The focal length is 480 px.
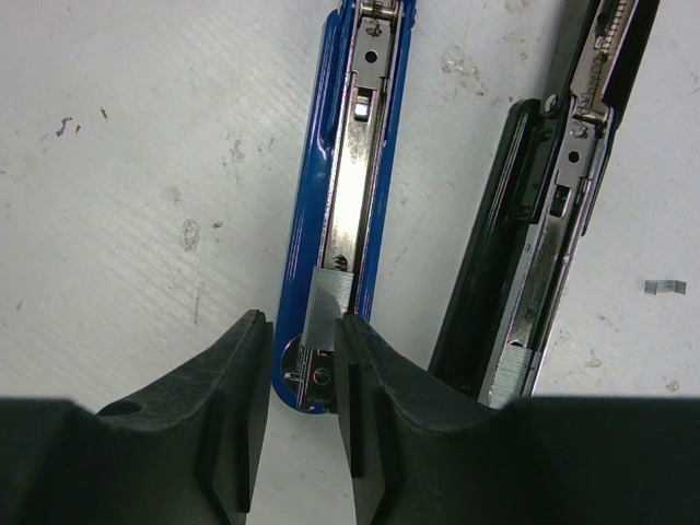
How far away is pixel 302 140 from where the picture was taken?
0.182 meters

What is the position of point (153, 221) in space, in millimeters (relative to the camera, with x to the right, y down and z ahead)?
(-76, -16, 178)

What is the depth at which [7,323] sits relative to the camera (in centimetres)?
17.6

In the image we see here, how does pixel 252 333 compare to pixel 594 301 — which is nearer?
pixel 252 333

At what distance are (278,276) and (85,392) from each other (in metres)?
0.091

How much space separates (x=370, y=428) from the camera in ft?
0.260

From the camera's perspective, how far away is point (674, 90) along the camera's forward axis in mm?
196

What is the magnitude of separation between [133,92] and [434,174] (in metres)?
0.119

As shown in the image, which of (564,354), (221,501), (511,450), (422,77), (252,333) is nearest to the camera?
(511,450)

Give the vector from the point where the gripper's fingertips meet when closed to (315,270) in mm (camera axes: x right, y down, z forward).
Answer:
(3, -15, 13)

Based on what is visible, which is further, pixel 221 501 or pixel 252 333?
pixel 252 333

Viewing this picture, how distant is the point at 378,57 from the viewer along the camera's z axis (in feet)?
0.511

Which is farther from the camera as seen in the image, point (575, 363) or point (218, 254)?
point (575, 363)

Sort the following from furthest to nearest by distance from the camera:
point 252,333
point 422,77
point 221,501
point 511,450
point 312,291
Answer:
point 422,77, point 312,291, point 252,333, point 221,501, point 511,450

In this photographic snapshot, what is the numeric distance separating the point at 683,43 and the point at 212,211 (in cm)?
19.5

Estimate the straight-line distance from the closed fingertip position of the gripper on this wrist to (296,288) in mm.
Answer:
25

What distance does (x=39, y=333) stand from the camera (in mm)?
178

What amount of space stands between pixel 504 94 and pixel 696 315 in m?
0.123

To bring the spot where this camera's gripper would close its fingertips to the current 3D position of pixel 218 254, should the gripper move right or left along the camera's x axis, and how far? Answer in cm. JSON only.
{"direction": "left", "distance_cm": 3.6}

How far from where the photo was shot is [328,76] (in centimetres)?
16.8

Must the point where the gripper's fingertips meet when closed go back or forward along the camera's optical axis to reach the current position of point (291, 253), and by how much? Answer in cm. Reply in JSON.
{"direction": "forward", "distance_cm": 2.6}

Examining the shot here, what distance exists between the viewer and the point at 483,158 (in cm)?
19.1

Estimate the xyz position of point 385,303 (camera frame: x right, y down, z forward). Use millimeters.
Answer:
(14, 16, 193)

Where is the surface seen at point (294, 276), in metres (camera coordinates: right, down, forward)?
(-0.020, 0.005, 0.172)

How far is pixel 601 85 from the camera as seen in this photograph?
0.543 ft

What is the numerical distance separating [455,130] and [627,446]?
0.169m

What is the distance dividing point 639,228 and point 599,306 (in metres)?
0.035
